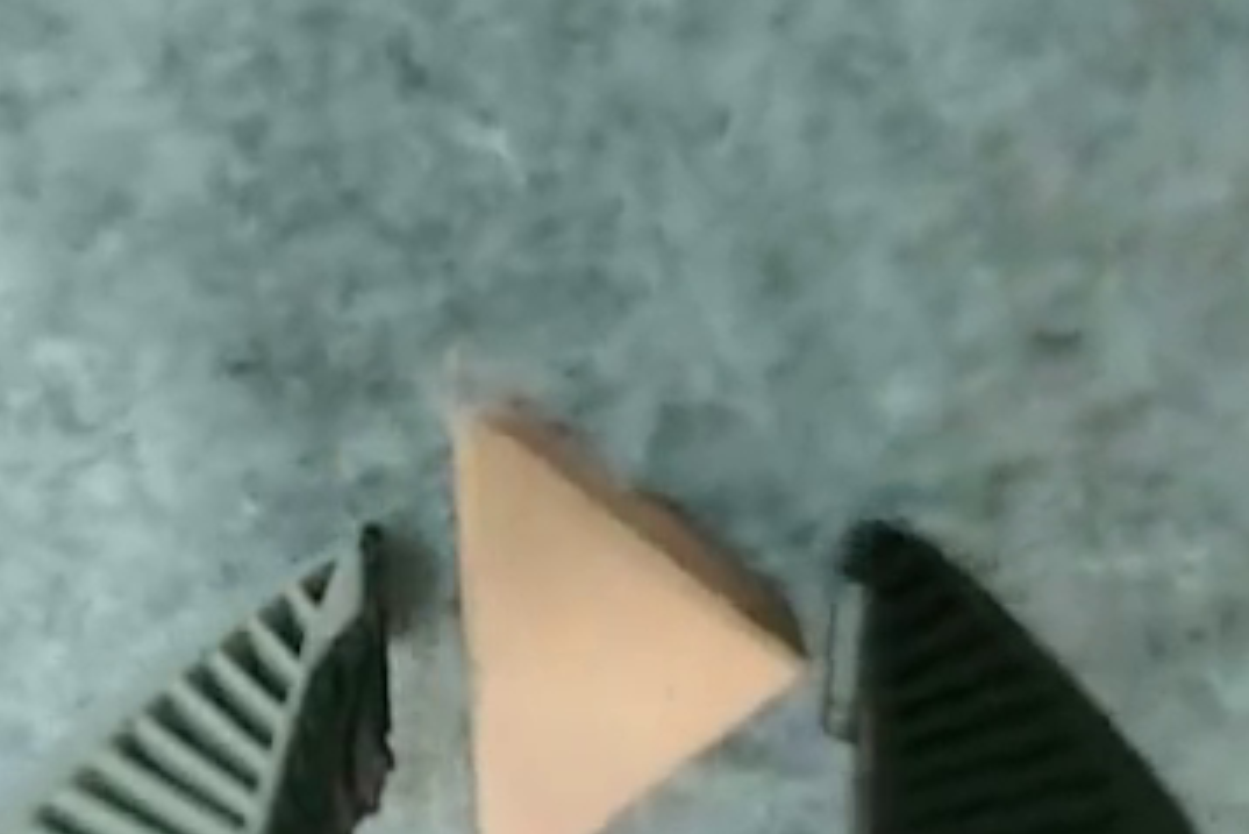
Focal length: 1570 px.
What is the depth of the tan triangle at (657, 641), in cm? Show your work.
True size ≈ 2.6 cm
Edge pixels: (466, 656), (800, 631)
Apparent size = √((800 − 466)² + (656 − 631)²) = 335 px
Depth = focal length × true size / apparent size = 1570 × 2.6 / 335 = 12.2 cm
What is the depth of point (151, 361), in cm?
11.0
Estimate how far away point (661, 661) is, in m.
0.118
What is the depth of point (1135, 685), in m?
0.128
